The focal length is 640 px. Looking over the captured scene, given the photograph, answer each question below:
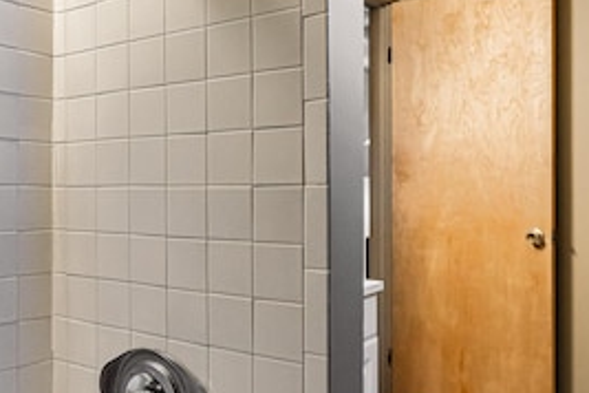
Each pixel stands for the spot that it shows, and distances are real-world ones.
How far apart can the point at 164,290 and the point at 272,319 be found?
0.26 metres

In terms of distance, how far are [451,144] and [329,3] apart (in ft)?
7.40

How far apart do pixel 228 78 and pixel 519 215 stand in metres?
2.24

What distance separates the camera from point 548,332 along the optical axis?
10.2 ft

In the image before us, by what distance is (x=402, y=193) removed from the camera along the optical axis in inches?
136

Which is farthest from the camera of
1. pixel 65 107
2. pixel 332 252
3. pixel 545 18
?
pixel 545 18

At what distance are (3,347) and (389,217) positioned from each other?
8.10ft

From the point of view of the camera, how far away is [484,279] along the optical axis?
10.6 ft

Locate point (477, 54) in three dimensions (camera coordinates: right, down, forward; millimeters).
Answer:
(806, -656, 3243)

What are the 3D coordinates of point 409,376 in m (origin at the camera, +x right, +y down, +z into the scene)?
(0.55, 0.92, 3.42)

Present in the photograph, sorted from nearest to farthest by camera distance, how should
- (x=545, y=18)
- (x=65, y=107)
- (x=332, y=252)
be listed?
(x=332, y=252)
(x=65, y=107)
(x=545, y=18)

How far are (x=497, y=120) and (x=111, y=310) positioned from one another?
2.33 metres

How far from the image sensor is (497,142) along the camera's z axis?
3207 mm

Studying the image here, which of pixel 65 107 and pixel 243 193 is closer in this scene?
pixel 243 193

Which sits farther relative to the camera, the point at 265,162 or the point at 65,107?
the point at 65,107

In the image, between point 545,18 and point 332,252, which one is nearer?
point 332,252

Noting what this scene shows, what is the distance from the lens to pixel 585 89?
317cm

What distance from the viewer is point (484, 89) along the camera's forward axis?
3.23m

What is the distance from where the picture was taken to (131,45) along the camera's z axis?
1350mm

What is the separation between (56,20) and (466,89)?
2.25m

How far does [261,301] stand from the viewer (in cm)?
120

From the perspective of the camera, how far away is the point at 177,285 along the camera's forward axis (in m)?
1.29

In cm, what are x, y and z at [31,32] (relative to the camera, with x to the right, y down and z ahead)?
(-62, -39, 141)
